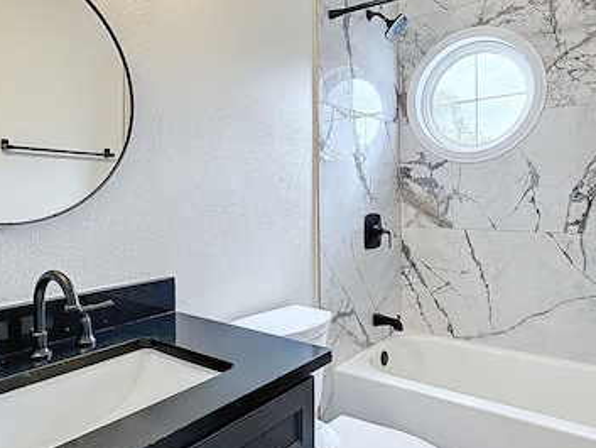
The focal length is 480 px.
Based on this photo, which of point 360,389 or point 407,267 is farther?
point 407,267

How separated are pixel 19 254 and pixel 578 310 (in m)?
2.25

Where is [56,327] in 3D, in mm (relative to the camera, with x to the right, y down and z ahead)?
(-561, 234, 1112)

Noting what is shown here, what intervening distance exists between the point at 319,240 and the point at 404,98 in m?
1.08

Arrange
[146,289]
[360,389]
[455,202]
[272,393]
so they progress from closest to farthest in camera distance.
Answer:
[272,393] → [146,289] → [360,389] → [455,202]

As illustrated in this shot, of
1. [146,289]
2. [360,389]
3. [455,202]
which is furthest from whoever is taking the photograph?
[455,202]

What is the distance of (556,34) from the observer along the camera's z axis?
7.13ft

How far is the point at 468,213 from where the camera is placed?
245cm

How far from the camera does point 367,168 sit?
7.67ft

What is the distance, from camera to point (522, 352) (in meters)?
2.37

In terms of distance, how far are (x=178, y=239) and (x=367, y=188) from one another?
1174 mm

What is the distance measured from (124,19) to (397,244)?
1836 mm

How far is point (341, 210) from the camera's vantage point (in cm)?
216

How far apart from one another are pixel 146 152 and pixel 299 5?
3.19ft

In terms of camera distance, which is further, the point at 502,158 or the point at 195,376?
the point at 502,158

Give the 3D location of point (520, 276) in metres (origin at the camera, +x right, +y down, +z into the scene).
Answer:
(1.07, 0.24, 2.34)

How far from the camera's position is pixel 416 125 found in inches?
101

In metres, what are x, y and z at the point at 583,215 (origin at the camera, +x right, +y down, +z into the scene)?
(1.28, -0.05, 2.18)

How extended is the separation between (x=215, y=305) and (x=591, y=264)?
5.56 feet

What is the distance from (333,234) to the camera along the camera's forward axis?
2102mm

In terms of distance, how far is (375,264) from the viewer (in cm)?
244

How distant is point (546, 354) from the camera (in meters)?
2.33

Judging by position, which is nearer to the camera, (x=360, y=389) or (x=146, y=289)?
(x=146, y=289)
